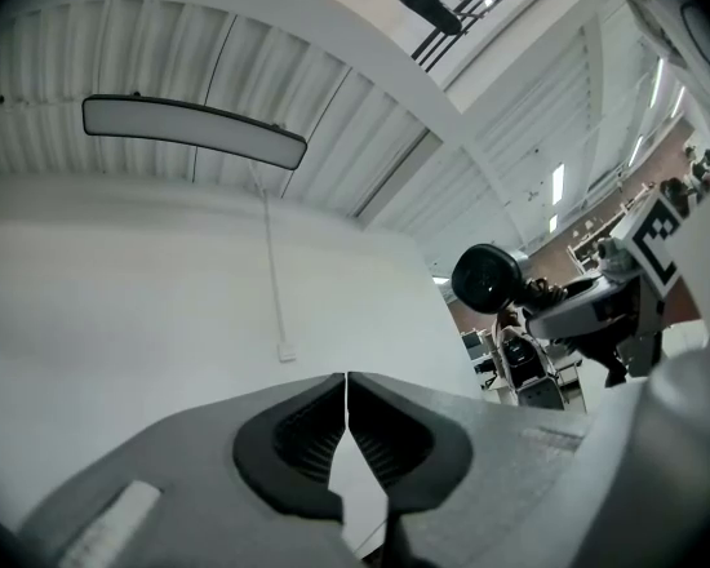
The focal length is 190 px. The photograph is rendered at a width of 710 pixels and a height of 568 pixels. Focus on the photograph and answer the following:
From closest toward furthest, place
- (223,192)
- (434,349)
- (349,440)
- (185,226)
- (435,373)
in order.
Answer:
1. (349,440)
2. (185,226)
3. (223,192)
4. (435,373)
5. (434,349)

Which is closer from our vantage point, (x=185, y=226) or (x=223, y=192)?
(x=185, y=226)

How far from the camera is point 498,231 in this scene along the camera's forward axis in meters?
3.294

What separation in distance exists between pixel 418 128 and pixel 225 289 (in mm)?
1876

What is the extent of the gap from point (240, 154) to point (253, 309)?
2.797 feet

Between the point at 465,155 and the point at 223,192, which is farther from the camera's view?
the point at 465,155

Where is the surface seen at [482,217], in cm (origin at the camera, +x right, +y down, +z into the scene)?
(208.2, -107.5, 276.8)

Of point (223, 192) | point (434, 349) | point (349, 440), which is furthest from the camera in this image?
point (434, 349)

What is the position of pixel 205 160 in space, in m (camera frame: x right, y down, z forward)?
(-1.083, -0.893, 1.053)

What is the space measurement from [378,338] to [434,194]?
5.887 ft

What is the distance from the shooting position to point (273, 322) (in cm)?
102.4

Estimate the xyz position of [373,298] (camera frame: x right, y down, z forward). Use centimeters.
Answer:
(15.2, 12.1, 157.6)

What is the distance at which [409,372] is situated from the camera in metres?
1.367

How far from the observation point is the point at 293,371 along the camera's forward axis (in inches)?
37.25

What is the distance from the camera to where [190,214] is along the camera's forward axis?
1.032m

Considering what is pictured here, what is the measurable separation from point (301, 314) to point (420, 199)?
6.112 ft

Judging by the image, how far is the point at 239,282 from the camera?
1030 millimetres

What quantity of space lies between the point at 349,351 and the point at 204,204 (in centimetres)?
144.8

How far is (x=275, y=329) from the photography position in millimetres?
1010

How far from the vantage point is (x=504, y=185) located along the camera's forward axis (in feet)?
6.585

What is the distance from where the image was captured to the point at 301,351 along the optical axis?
3.359 ft

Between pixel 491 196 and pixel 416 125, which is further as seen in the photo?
pixel 491 196

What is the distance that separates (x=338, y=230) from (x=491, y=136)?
5.843ft
